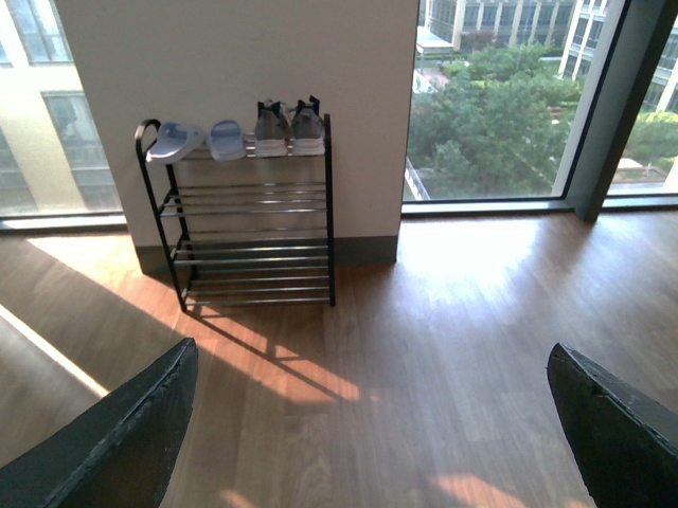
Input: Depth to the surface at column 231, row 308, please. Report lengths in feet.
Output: 4.0
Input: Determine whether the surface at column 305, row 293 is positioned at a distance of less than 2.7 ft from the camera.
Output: no
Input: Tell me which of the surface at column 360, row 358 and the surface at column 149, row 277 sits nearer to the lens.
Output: surface at column 360, row 358
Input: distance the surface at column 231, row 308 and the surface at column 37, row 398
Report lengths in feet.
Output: 1.6
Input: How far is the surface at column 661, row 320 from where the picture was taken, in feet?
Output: 3.9
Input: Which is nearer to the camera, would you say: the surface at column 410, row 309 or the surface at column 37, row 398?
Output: surface at column 37, row 398
